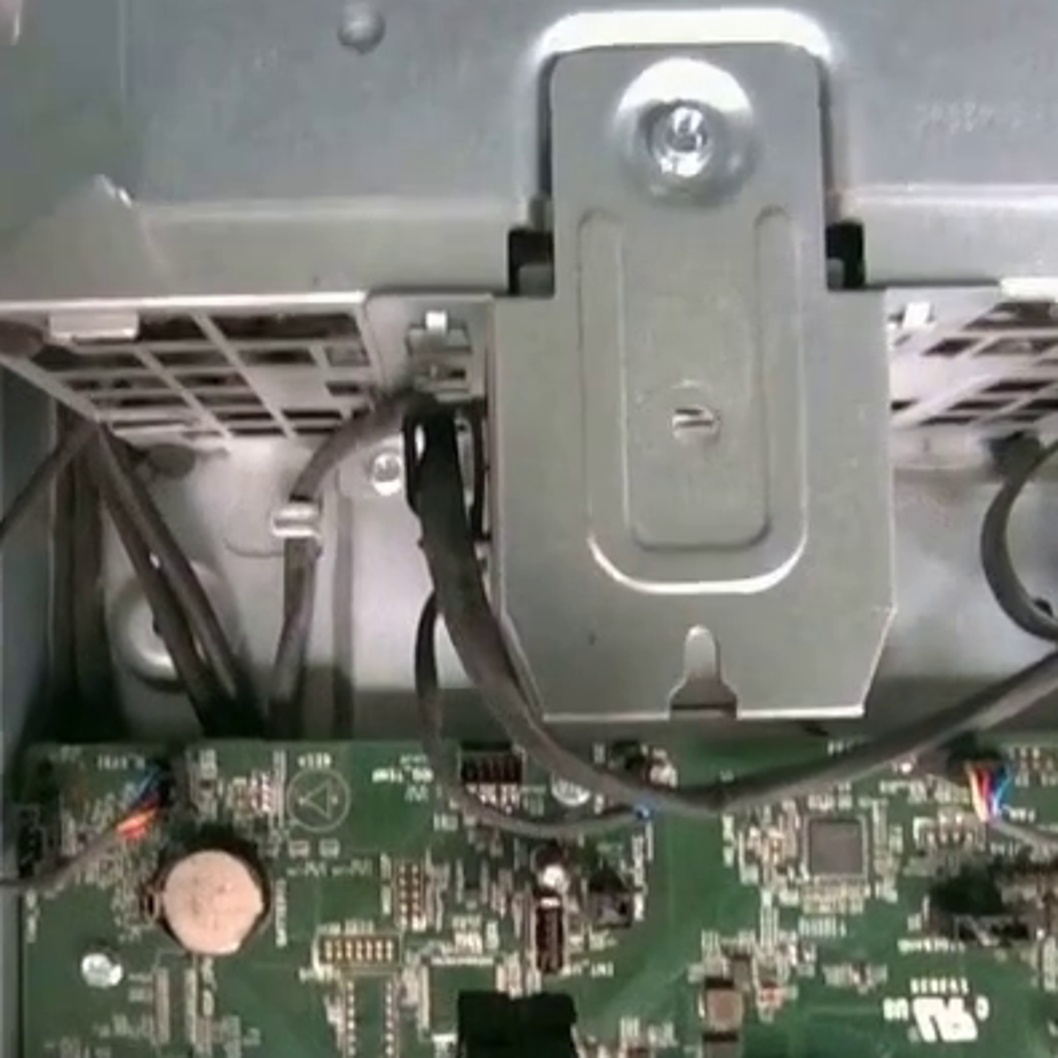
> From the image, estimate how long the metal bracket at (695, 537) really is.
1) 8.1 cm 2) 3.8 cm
1
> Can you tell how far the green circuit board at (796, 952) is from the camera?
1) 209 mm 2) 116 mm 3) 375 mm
1
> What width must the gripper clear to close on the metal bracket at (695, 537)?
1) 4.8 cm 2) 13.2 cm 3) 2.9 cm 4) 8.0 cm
1
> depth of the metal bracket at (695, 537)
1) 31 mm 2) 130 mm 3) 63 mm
2
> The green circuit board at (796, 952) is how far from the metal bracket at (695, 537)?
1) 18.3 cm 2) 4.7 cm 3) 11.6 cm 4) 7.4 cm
3
